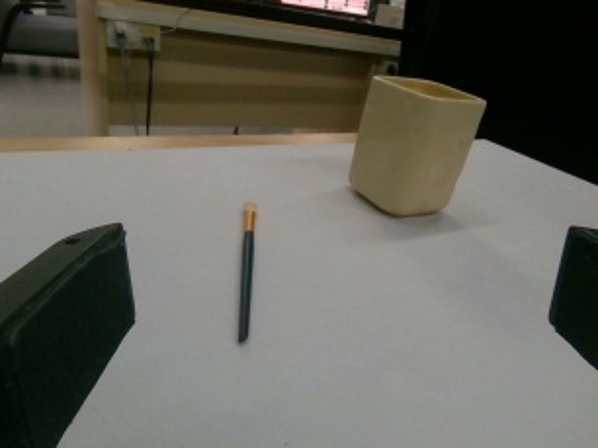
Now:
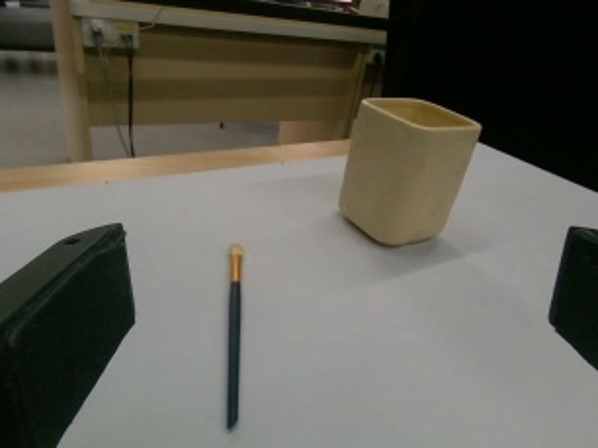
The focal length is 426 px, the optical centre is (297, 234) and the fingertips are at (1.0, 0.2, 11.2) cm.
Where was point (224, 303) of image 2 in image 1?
[237, 249]
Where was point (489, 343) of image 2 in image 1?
[490, 300]
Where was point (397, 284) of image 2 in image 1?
[403, 248]
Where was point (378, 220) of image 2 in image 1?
[386, 190]
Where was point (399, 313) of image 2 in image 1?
[404, 270]
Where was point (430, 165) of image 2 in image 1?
[437, 135]
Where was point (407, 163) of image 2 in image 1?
[415, 131]
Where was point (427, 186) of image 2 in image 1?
[433, 156]
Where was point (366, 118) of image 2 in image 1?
[377, 92]
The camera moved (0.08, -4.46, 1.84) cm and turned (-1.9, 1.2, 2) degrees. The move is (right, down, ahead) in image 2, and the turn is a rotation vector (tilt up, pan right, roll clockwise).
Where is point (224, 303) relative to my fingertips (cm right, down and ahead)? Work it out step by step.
Same point in image 1: (237, 249)
Lens distortion: small
Without the rotation = (237, 249) rotated by (1.9, -1.2, -2) degrees = (228, 237)
Shift in y = 237 - 303 = -66 px
Pixels from centre = 237 - 234 = 3 px
Depth = (focal length * move down - pixels from centre * move ahead) / shift = (426 * (-4.46) - 3 * 1.84) / (-66) = (-1899.96 - 5.52) / (-66) = -1905.48 / (-66) = 28.9 cm
Right of the camera = (x - centre x) * depth / focal length = (224 - 297) * 28.9 / 426 = -5.0 cm
Down from the camera = (y - centre y) * depth / focal length = (303 - 234) * 28.9 / 426 = 4.7 cm
From the fingertips = (right, down, depth) - fingertips = (-5.0, 4.7, 28.9) - (1.0, 0.2, 11.2) = (-6.0, 4.5, 17.7) cm
If I closed now, would that point be between the fingertips? no
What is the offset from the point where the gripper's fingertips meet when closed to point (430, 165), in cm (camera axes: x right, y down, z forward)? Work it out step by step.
Same point in image 1: (437, 135)
Lens distortion: small
Without the rotation = (437, 135) rotated by (1.9, -1.2, -2) degrees = (425, 116)
Shift in y = 116 - 165 = -49 px
Pixels from centre = 116 - 234 = -118 px
Depth = (focal length * move down - pixels from centre * move ahead) / shift = (426 * (-4.46) - (-118) * 1.84) / (-49) = (-1899.96 - (-217.12)) / (-49) = -1682.84 / (-49) = 34.3 cm
Right of the camera = (x - centre x) * depth / focal length = (430 - 297) * 34.3 / 426 = 10.7 cm
Down from the camera = (y - centre y) * depth / focal length = (165 - 234) * 34.3 / 426 = -5.6 cm
From the fingertips = (right, down, depth) - fingertips = (10.7, -5.6, 34.3) - (1.0, 0.2, 11.2) = (9.7, -5.8, 23.1) cm
If I closed now, would that point be between the fingertips? no
